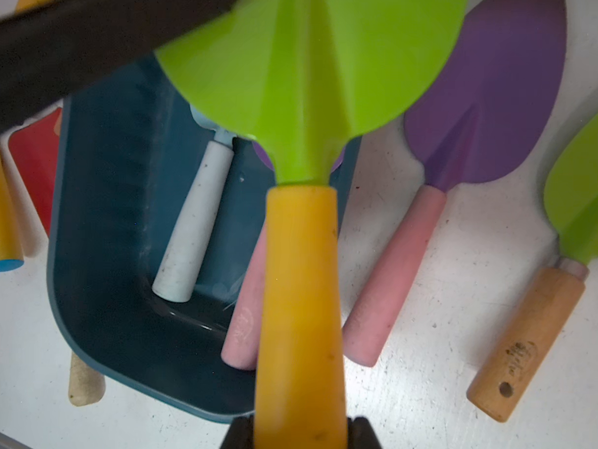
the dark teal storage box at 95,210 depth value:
0.221 m
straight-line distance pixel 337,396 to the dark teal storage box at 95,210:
0.211 m
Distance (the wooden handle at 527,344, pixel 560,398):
0.056 m
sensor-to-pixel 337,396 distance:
0.071 m
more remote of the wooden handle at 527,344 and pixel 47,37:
the wooden handle at 527,344
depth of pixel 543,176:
0.188 m
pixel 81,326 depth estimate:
0.207 m
